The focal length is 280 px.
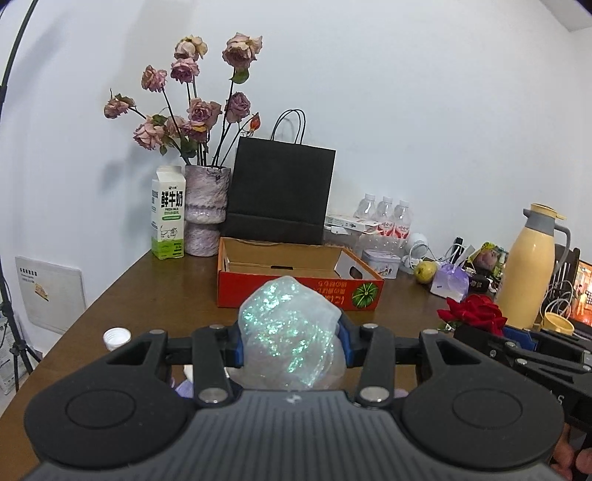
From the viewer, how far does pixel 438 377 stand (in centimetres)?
6.2

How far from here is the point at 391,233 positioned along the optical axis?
84.3 centimetres

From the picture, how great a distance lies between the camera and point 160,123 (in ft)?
1.788

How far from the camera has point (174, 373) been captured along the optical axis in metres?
0.302

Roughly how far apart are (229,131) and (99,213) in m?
0.523

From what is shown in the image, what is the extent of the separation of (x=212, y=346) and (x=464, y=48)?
4.119 ft

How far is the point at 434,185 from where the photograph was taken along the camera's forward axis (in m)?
0.871

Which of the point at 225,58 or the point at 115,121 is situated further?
the point at 115,121

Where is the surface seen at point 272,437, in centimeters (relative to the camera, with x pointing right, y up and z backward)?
(-0.5, -3.8, -4.6)

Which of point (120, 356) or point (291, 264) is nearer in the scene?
point (120, 356)

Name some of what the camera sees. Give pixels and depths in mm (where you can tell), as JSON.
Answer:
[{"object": "black paper bag", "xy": [279, 192], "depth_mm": 709}, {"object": "yellow thermos", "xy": [529, 270], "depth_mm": 487}, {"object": "open red cardboard box", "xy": [257, 282]}, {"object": "white lid", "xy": [117, 337], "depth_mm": 313}, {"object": "iridescent crumpled plastic bag", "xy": [291, 335], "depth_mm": 115}, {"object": "milk carton", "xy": [168, 218], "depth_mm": 642}]

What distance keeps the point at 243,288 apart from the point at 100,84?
852mm

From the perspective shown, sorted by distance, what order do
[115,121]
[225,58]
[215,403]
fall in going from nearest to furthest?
[215,403] → [225,58] → [115,121]

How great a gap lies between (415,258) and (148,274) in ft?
2.611

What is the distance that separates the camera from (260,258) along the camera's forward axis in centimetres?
71.7

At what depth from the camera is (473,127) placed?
2.701 ft

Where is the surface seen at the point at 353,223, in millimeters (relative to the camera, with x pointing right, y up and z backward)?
(156, 64, -733)

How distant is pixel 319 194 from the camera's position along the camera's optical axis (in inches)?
28.12
